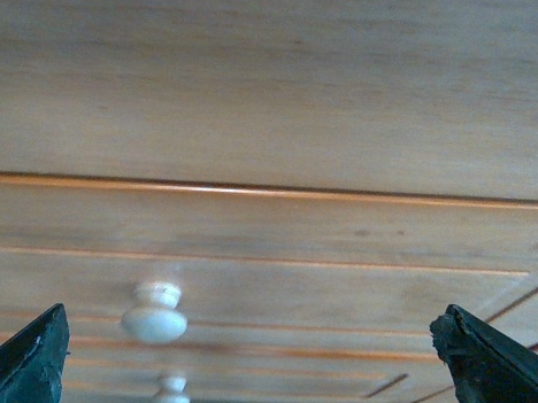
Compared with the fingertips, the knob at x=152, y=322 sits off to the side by 29 mm to the left.
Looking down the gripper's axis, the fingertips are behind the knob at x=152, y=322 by 51 mm.
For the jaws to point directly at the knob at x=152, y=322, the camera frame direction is down.
